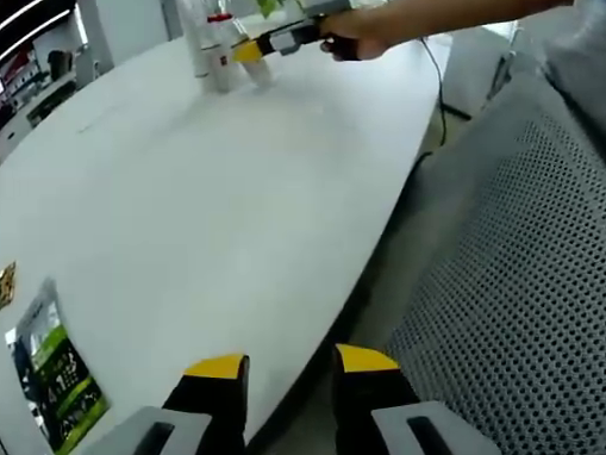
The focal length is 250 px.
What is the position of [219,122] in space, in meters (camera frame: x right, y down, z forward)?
(-0.107, -0.138, 0.296)

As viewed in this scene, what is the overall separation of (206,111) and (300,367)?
337 millimetres

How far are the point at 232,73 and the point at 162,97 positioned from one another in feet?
0.491

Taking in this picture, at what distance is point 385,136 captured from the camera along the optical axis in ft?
0.902

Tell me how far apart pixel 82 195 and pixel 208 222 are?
0.667 ft

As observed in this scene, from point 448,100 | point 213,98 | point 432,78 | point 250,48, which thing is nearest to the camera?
point 250,48

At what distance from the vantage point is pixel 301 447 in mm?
108

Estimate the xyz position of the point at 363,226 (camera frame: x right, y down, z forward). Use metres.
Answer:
(0.049, -0.001, 0.199)

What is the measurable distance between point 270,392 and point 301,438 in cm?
3.7

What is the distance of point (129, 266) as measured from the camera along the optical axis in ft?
0.574

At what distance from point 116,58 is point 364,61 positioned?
2.684m

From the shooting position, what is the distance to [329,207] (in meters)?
0.210

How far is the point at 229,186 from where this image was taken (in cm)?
22.5

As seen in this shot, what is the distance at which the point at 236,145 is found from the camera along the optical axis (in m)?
0.262

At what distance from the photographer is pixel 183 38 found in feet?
2.602

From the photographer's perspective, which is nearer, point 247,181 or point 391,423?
point 391,423

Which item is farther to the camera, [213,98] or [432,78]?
[432,78]

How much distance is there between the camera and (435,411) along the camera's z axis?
0.053m

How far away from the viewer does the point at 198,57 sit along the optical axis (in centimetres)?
30.2

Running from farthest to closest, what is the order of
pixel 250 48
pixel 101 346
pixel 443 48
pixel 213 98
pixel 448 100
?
1. pixel 448 100
2. pixel 443 48
3. pixel 213 98
4. pixel 250 48
5. pixel 101 346

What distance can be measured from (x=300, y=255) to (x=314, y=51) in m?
0.533

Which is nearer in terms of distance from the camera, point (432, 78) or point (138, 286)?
point (138, 286)

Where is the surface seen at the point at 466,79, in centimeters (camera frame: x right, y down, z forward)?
(139.2, -125.7, 153.1)
